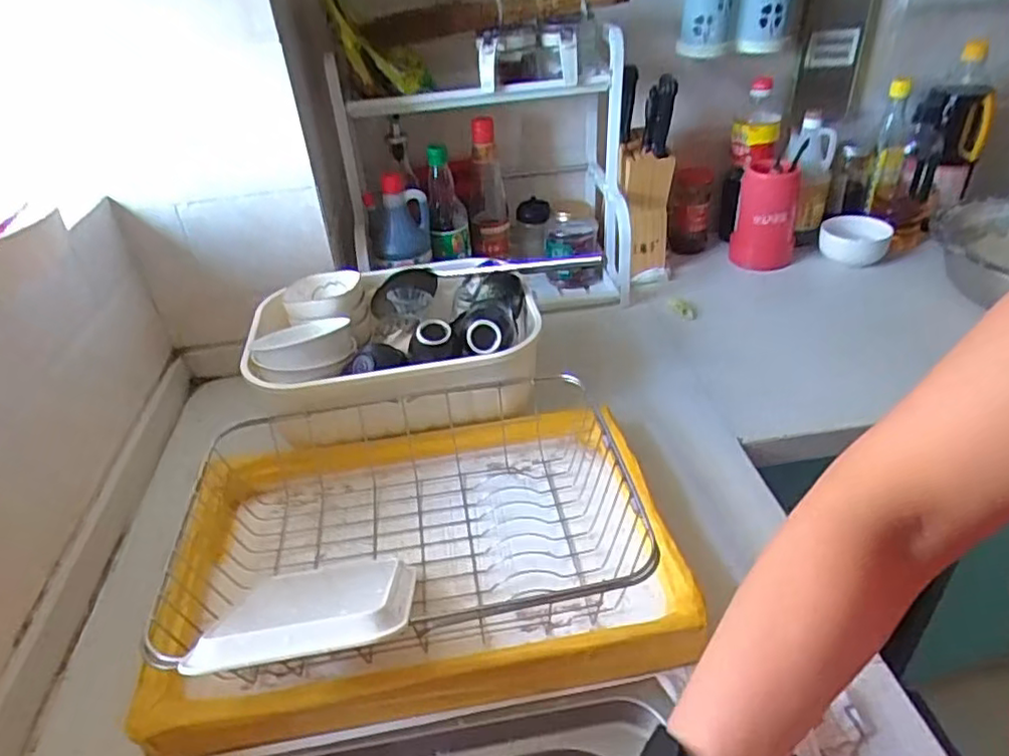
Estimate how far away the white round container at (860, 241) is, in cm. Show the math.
Edge pixels: (818, 240), (892, 240)
Real size ≈ 12.5 cm
Apparent size = 892 - 818 = 74 px
Focal length ≈ 650 px
Distance = focal length * real size / apparent size = 650 * 12.5 / 74 = 109.8 cm
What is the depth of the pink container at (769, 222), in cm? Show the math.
Edge pixels: (770, 160), (754, 271)
Real size ≈ 18.8 cm
Apparent size = sqrt((770 - 754)^2 + (271 - 160)^2) = 112 px
Distance = focal length * real size / apparent size = 650 * 18.8 / 112 = 109.1 cm
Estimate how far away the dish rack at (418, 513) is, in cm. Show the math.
Edge pixels: (142, 647), (653, 529)
Real size ≈ 48.4 cm
Apparent size = sqrt((653 - 142)^2 + (647 - 529)^2) = 524 px
Distance = focal length * real size / apparent size = 650 * 48.4 / 524 = 60.0 cm
